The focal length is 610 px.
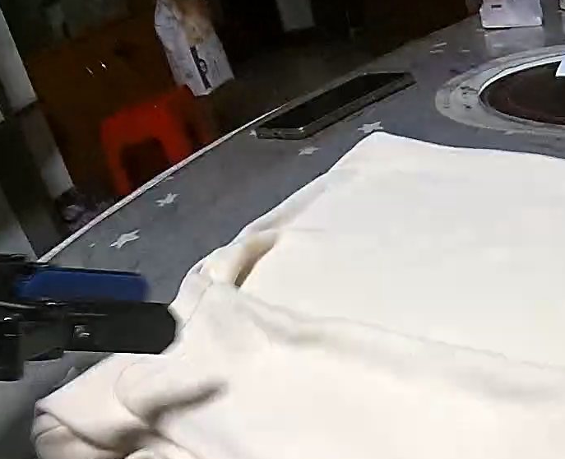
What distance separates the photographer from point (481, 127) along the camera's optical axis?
463 millimetres

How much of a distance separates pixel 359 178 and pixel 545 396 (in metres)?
0.254

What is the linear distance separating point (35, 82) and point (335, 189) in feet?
6.559

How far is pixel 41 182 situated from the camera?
1.982 meters

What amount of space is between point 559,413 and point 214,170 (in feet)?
1.420

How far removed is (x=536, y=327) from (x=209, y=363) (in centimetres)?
13.8

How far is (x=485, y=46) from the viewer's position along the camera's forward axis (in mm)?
725

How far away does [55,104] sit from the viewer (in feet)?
7.041

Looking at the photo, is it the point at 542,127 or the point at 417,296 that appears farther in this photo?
the point at 542,127

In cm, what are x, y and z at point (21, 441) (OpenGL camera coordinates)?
(-14.3, -10.1, -29.0)

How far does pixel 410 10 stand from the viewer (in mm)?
3889

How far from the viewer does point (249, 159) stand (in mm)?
553

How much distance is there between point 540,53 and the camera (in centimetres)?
64.5

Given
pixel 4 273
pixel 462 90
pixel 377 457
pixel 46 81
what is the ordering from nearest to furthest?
pixel 377 457 < pixel 4 273 < pixel 462 90 < pixel 46 81

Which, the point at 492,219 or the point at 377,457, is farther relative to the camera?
the point at 492,219

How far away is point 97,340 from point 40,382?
0.155 meters

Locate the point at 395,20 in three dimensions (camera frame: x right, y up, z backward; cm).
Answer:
(67.7, 142.8, -389.9)

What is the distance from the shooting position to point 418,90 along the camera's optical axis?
1.993ft

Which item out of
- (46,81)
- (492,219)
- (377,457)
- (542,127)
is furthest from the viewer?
(46,81)

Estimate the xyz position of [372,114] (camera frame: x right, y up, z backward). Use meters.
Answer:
(0.080, 0.109, -0.566)

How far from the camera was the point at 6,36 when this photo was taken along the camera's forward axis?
1874 mm

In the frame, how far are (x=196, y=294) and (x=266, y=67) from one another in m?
4.408

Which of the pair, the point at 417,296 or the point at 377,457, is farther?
the point at 417,296
